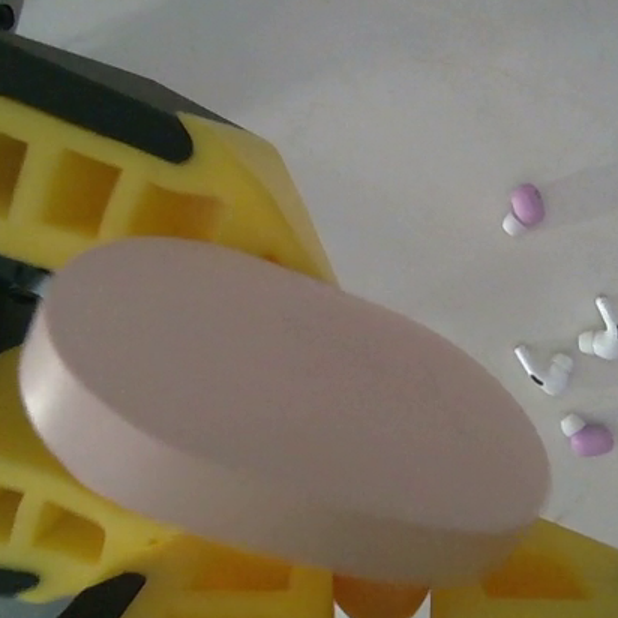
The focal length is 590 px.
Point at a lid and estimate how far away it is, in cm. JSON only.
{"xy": [275, 419], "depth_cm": 5.2}
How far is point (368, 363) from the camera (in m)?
0.07
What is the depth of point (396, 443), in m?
0.06
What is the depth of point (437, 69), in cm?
31.7
